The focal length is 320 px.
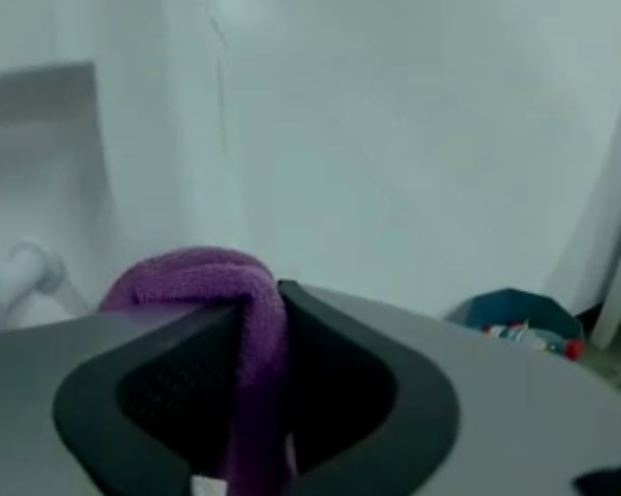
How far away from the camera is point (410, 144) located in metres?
0.463

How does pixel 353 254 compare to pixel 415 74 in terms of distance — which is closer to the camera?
pixel 415 74

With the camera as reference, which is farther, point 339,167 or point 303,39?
point 339,167

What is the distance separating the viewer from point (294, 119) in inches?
16.25

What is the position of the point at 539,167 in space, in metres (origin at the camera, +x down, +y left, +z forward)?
(-0.125, -0.453, 0.556)

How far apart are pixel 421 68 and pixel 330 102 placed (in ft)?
0.499

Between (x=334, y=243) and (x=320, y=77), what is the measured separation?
0.259 meters

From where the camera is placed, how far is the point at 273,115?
1.328 feet

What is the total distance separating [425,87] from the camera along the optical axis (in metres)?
0.425

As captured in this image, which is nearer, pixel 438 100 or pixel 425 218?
pixel 438 100

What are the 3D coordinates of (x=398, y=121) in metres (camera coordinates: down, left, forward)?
(-0.180, -0.134, 0.441)

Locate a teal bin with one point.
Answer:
(516,313)

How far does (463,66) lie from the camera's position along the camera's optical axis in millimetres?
424

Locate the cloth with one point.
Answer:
(210,281)

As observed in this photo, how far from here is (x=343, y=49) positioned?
375mm

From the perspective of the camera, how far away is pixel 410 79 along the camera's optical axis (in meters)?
0.414

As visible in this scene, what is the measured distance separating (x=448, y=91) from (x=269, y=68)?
28.3 cm

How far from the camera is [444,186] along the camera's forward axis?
51.5cm
